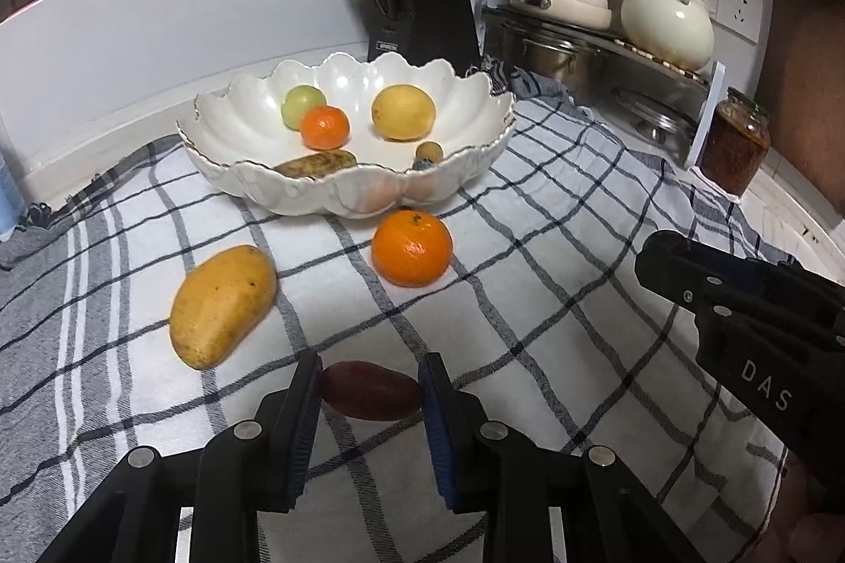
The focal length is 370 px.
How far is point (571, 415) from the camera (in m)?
0.15
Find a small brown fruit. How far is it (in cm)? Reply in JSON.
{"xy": [428, 151], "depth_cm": 28.9}
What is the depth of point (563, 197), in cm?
28.7
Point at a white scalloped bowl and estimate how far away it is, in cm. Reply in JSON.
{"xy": [232, 117], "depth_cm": 32.6}
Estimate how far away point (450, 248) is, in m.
0.21
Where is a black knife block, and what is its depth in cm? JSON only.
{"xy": [422, 5], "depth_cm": 36.0}
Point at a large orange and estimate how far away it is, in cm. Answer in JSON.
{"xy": [411, 249], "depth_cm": 19.8}
